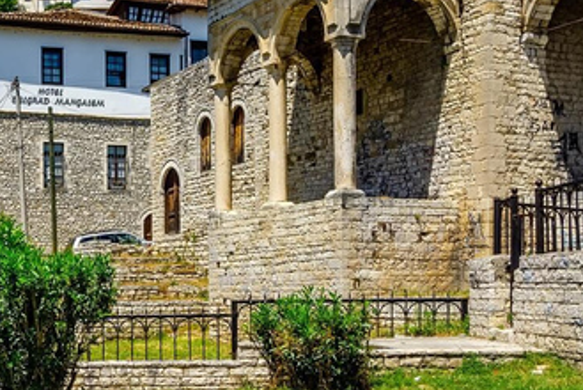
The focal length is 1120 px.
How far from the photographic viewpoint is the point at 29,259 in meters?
12.6

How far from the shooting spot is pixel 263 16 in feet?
79.8

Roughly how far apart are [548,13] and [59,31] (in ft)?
80.8

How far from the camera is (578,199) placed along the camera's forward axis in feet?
64.3

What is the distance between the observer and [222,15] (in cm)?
2662

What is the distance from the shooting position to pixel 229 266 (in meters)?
24.6

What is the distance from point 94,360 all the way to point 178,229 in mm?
23417

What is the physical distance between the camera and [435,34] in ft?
76.0

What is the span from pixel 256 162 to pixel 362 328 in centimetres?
1804

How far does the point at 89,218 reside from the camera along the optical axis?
1664 inches

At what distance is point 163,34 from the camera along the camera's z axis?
4389cm

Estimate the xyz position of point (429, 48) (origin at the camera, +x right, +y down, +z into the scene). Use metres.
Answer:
(2.81, -2.99, 22.99)

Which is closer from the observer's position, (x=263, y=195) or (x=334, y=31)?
(x=334, y=31)

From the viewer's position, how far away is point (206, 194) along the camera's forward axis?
3620 cm

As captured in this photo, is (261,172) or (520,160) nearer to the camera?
(520,160)

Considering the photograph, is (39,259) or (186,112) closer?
(39,259)

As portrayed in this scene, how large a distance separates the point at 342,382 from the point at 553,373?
2.77 metres

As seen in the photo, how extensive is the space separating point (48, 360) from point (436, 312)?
24.9ft

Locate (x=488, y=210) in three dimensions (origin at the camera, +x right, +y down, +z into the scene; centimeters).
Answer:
(353, 26, 2062)

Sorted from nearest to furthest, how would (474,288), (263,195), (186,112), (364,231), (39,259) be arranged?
(39,259)
(474,288)
(364,231)
(263,195)
(186,112)

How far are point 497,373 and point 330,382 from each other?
2386mm

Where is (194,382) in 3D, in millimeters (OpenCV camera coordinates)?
(-1295, 2461, 14907)

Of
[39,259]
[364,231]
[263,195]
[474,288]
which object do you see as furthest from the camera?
[263,195]
